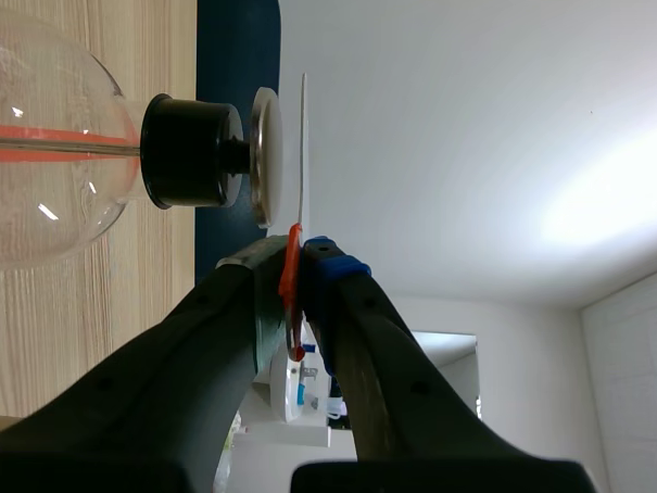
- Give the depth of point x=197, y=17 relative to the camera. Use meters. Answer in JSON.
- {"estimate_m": 0.47}
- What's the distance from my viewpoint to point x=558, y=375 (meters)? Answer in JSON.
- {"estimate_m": 2.20}
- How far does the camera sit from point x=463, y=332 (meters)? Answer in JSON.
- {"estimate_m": 2.31}
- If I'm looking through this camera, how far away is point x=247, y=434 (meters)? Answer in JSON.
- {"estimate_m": 2.10}
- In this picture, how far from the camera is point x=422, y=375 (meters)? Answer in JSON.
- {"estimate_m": 0.07}
